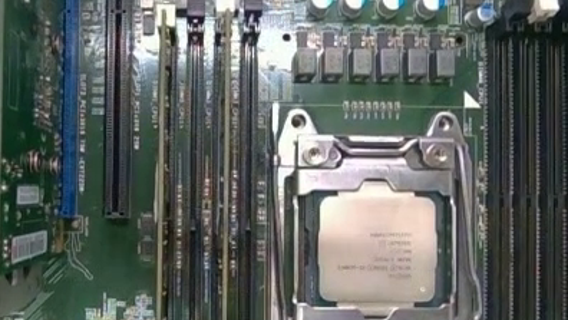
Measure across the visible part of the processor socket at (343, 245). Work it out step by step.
Physical size ≈ 7.5 cm
Opposite edges: (270, 245), (473, 247)
Apparent size = √((473 - 270)² + (247 - 245)²) = 203 px
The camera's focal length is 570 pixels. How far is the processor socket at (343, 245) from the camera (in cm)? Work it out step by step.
Distance = focal length · physical size / apparent size = 570 · 7.5 / 203 = 21.1 cm
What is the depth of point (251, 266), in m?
0.212
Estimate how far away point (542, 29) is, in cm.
20.7
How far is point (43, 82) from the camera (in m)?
0.180
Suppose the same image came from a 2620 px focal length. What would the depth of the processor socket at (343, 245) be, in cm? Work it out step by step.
Distance = focal length · physical size / apparent size = 2620 · 7.5 / 203 = 96.8 cm
